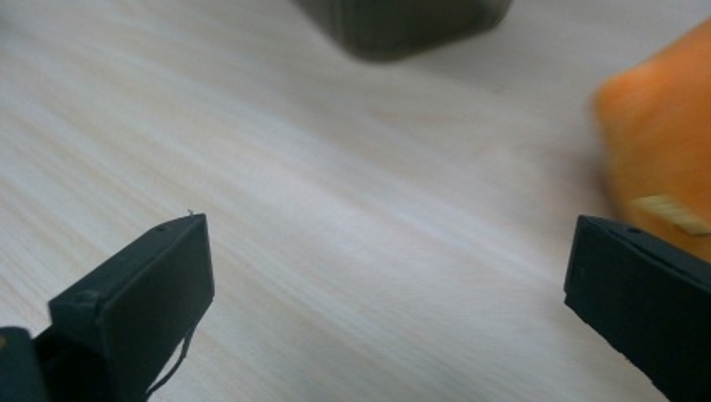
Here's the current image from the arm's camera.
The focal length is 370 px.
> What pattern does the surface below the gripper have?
It has a light, streaky wood-grain pattern.
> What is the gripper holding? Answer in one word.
Nothing
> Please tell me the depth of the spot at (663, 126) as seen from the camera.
About 11.7 centimetres.
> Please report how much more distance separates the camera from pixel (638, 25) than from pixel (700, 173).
About 14.5 centimetres.
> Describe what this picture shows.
Two black gripper jaws are open above a pale wood-grain surface, with part of a blurry orange object at the right and part of a dark object at the top.
